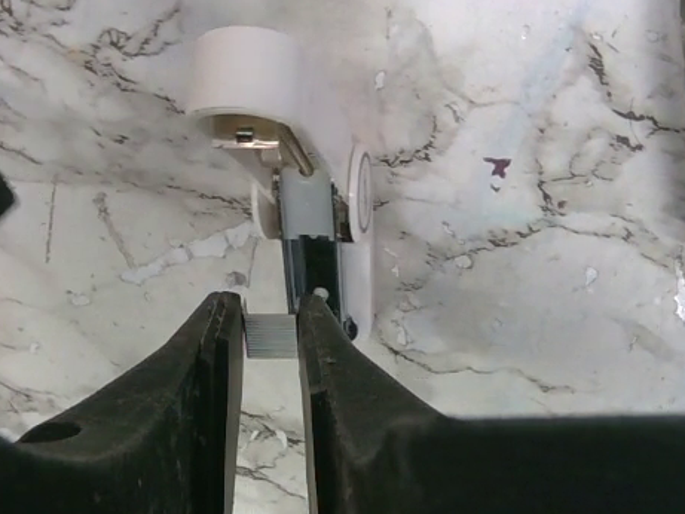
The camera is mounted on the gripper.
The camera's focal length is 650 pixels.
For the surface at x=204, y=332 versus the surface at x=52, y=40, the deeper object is the surface at x=52, y=40.
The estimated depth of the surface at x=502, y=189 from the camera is 0.174 meters.
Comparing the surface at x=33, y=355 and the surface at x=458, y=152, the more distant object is the surface at x=33, y=355.
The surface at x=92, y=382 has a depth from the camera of 0.226 meters.
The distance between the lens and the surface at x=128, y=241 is 0.202 meters.
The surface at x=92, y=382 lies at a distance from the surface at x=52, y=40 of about 0.117 meters.
